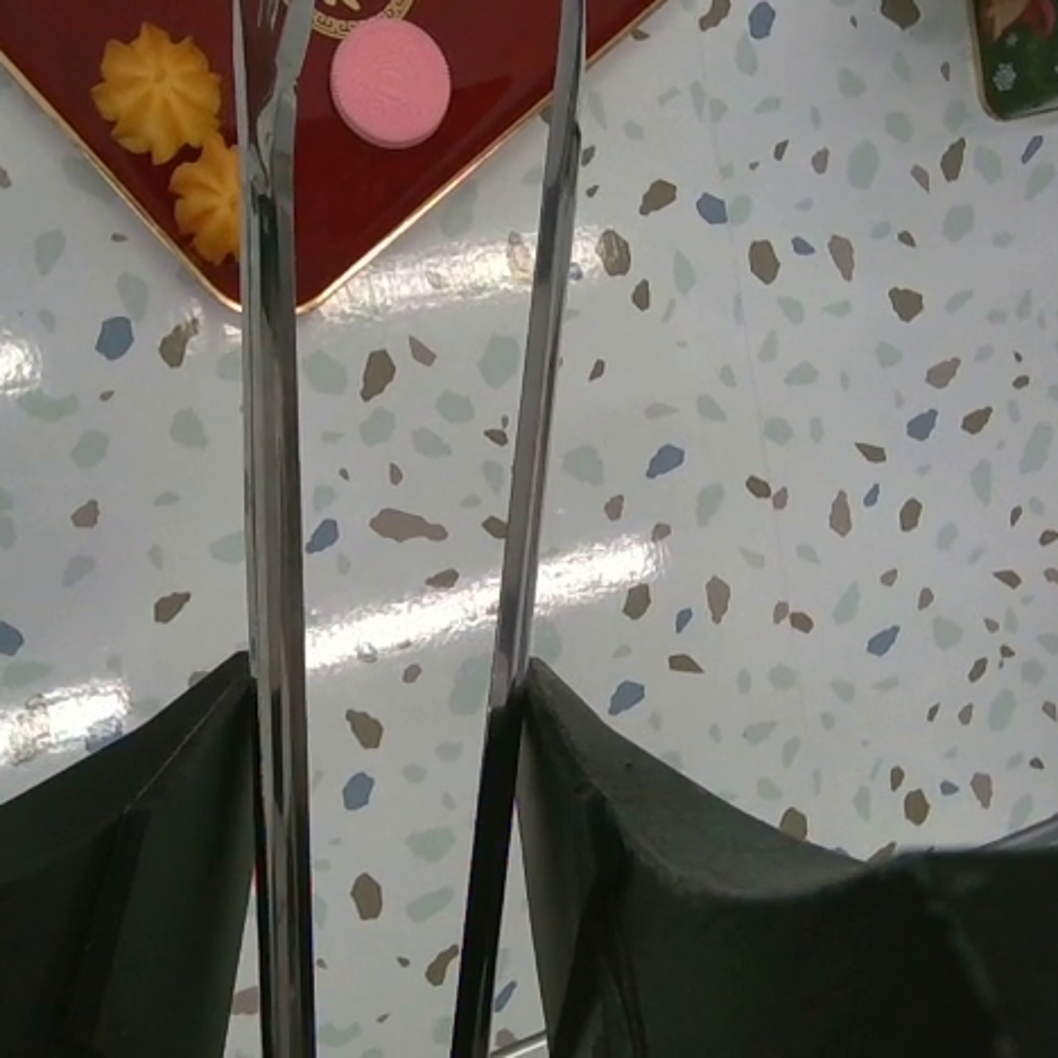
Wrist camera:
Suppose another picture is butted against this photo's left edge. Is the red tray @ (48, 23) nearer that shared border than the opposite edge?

yes

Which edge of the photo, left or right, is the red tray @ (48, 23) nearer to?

left

